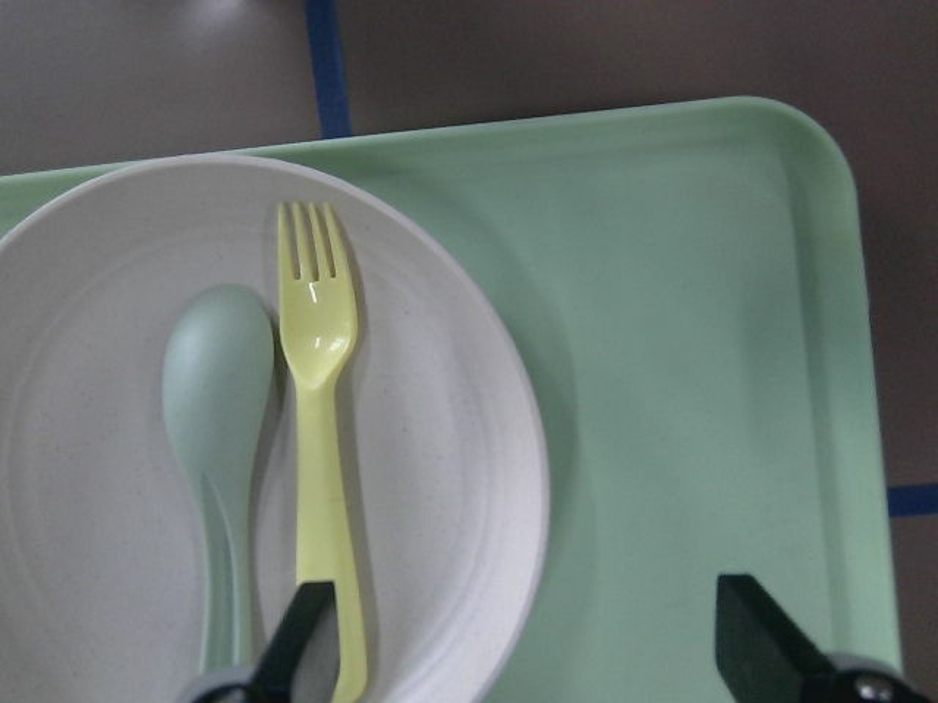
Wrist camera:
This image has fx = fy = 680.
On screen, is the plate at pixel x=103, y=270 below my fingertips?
No.

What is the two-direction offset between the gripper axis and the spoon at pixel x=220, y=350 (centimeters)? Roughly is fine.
Shift 9 cm left and 5 cm up.

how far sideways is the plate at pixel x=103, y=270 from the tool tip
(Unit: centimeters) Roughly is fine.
Maybe 13 cm left.

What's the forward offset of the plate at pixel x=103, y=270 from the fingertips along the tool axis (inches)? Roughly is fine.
Roughly 3 in.

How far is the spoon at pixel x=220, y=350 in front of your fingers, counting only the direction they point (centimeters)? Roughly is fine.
6 cm from the fingertips.

